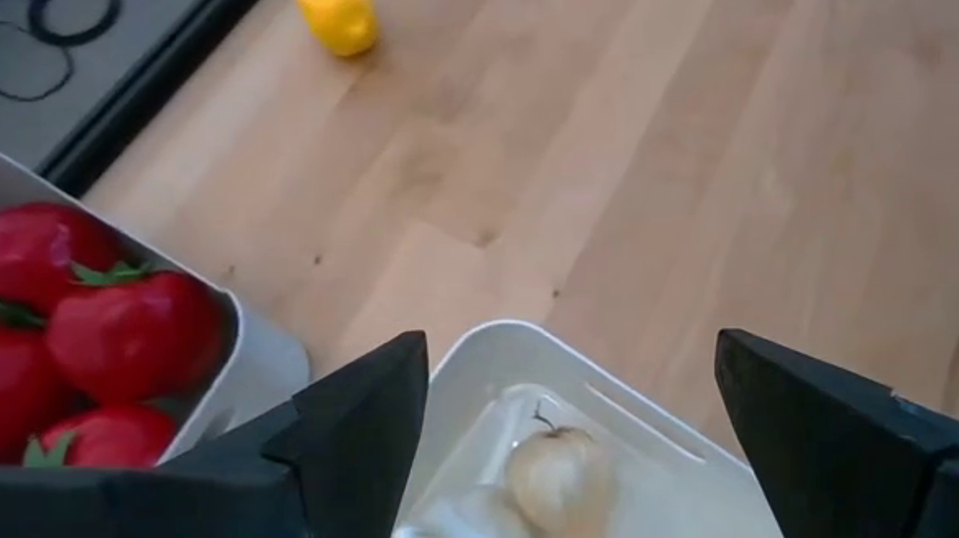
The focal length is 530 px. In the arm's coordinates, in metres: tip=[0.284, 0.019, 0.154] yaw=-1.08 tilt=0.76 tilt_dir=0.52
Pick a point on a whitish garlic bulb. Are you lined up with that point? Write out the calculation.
Whitish garlic bulb: at (472, 527)
Spot straight below the gripper: (556, 439)
Error right in the image: about -0.039 m
Error up in the image: about -0.037 m
Image right, in the arm's axes = (cos(yaw), sin(yaw)) = (cos(-1.08), sin(-1.08)) = (0.471, -0.882)
Image up, in the arm's axes = (-sin(yaw), cos(yaw)) = (0.882, 0.471)
Move = error right * image right + error up * image up = -0.039 * (0.471, -0.882) + (-0.037) * (0.882, 0.471) = (-0.051, 0.017) m
Goal = tip + move = (0.284, 0.019) + (-0.051, 0.017) = (0.233, 0.036) m
Length of the move = sqrt((-0.051)^2 + 0.017^2) = 0.054 m
Lined up (within 0.02 m)? 0.054 >= 0.02, so no
